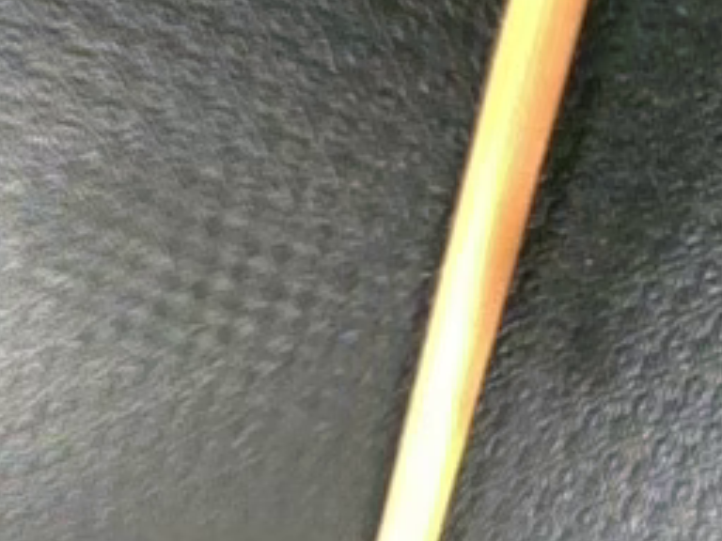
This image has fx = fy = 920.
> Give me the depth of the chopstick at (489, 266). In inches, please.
4.4 inches.
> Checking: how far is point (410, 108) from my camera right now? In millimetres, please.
111 millimetres.
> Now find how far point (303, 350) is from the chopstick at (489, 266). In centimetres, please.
2.9 centimetres.
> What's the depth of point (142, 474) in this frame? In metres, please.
0.137 metres.
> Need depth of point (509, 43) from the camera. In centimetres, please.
10.5 centimetres.
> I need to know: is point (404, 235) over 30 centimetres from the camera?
No.
